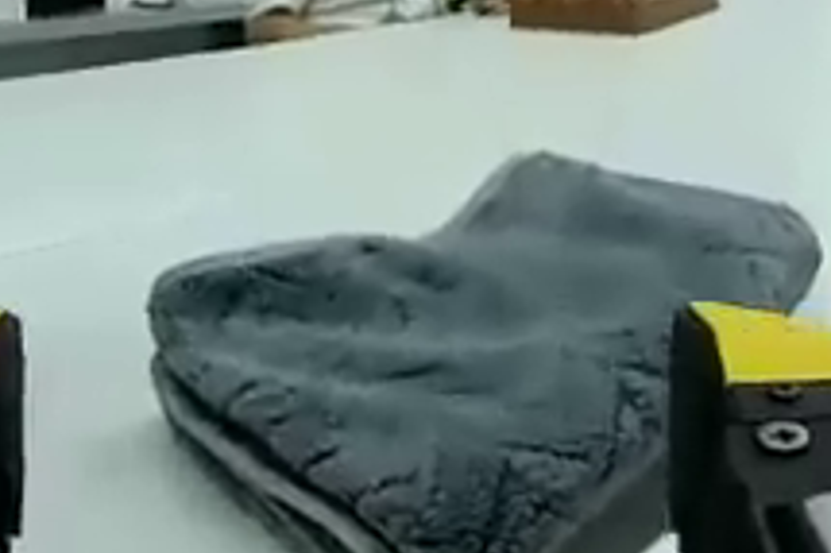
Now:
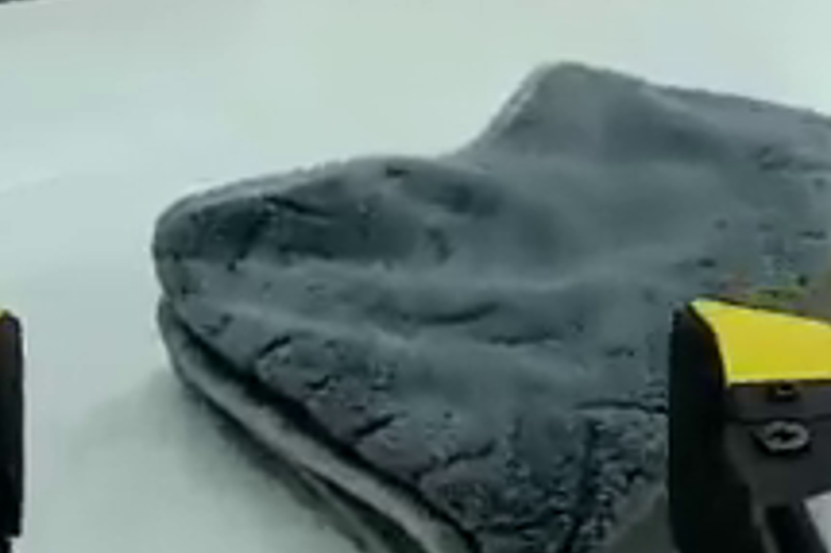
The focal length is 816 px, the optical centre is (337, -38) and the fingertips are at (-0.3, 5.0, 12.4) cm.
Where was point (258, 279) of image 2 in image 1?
[239, 336]
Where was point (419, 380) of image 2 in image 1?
[364, 420]
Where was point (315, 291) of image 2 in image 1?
[286, 348]
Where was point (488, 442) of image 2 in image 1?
[414, 469]
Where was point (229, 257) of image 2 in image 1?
[214, 316]
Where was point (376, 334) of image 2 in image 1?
[334, 384]
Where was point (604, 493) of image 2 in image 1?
[511, 520]
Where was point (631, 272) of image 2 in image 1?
[565, 337]
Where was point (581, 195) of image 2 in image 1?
[535, 271]
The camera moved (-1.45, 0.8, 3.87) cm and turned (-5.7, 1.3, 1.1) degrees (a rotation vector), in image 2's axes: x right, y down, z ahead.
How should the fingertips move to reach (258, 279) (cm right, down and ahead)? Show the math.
Same point in image 1: (239, 336)
Lens distortion: too large to triangulate
Estimated depth: about 23.4 cm
Right of the camera: about -2.4 cm
Down from the camera: about 9.6 cm
Offset = (right, down, depth) - fingertips = (-2.4, 9.6, 23.4) - (-0.3, 5.0, 12.4) = (-2.1, 4.6, 11.0) cm
Between the fingers? no
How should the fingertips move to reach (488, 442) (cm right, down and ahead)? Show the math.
Same point in image 1: (414, 469)
Lens distortion: too large to triangulate
Estimated depth: about 14.9 cm
Right of the camera: about 3.2 cm
Down from the camera: about 10.2 cm
Offset = (right, down, depth) - fingertips = (3.2, 10.2, 14.9) - (-0.3, 5.0, 12.4) = (3.5, 5.2, 2.5) cm
Between the fingers? no
